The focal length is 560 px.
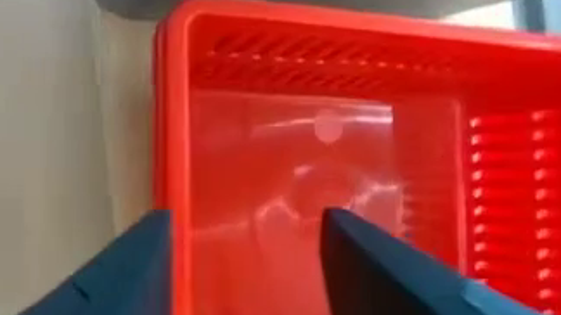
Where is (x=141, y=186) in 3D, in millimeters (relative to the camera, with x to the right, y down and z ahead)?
(-59, 12, 235)

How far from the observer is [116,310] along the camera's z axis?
6.5 cm

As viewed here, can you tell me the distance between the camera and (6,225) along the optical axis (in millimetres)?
210

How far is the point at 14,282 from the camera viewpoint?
0.211 meters

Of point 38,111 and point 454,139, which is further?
point 454,139

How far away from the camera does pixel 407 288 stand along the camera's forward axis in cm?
7.8

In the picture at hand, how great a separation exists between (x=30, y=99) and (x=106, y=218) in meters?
0.057

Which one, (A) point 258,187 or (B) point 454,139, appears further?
(B) point 454,139

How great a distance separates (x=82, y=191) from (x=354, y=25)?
0.426 feet

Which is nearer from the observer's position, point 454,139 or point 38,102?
point 38,102

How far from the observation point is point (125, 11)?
8.87 inches

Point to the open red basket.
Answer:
[385,210]

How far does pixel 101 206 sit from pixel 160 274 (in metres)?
0.155

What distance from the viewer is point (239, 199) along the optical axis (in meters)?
0.214

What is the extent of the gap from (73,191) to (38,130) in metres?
0.028

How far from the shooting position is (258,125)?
21.9 centimetres

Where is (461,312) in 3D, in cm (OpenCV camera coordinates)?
(2.2, 1.9, 7.2)

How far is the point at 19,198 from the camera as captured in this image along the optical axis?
0.213m
